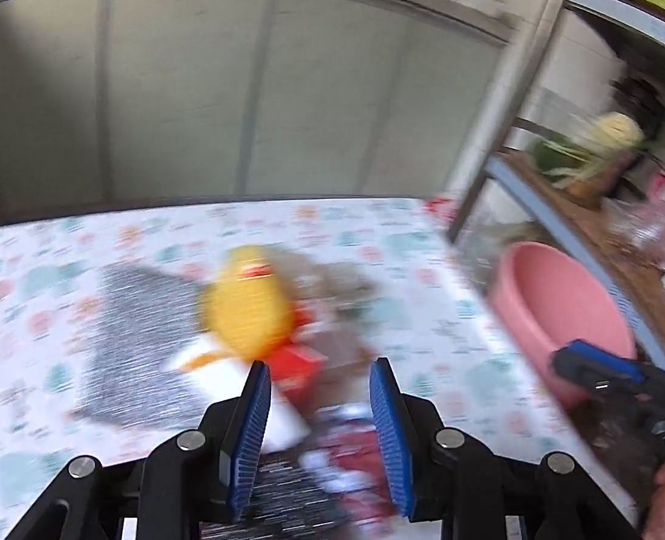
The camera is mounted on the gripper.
What's the camera depth reading for the point at [66, 225] in mm? Answer in JSON. Answer: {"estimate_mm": 278}
How far apart, point to point, are the point at [506, 240] and the point at [33, 472] in mm? Answer in JSON. Answer: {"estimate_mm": 782}
Need depth of the point at [183, 461] from the camera. (in mm) Answer in JSON. Answer: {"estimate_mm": 66}
Compute the depth of the point at [436, 305] in camera coordinates. (in mm) Answer in JSON. Answer: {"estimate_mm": 340}
what depth is the point at [33, 472] at
(in mm) Answer in JSON. Answer: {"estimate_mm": 145}
What distance separates the point at [506, 240] from the camera in mm? Answer in JSON. Answer: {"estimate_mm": 692}
If you measured straight from the point at [183, 461] to the point at [66, 225] with a ruler, what would you get in mm? Answer in JSON. Answer: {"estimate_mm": 312}
Can you estimate how far the point at [340, 516] is from the point at [436, 305] in mm? Answer in JSON. Answer: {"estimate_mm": 223}
